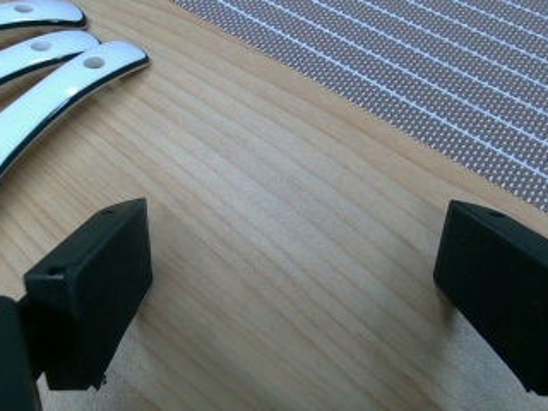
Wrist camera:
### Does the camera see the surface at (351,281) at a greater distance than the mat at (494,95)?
no

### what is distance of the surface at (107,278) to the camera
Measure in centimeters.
about 6.8 centimeters

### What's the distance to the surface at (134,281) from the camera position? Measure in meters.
about 0.078 meters

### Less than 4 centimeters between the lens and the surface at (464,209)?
no

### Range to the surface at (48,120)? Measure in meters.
about 0.110 meters

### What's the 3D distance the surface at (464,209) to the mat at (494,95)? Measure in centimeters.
about 7.5 centimeters

